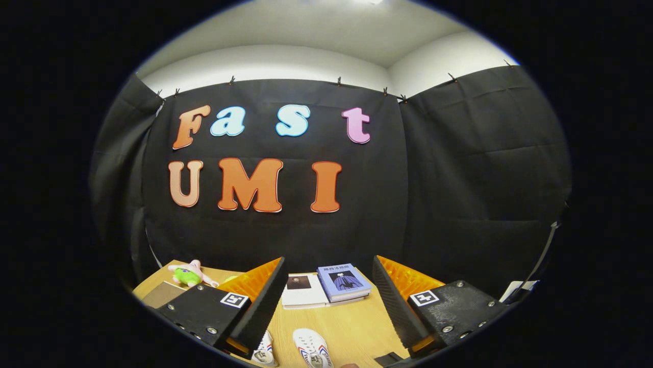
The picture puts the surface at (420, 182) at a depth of 891 mm.
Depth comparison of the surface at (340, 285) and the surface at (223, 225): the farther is the surface at (223, 225).
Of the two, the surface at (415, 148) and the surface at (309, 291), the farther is the surface at (415, 148).
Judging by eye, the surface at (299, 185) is 836 mm from the camera.
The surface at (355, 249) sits 897 mm from the camera.
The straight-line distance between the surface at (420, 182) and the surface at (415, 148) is 252 mm.
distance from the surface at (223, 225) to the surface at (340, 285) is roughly 669 mm
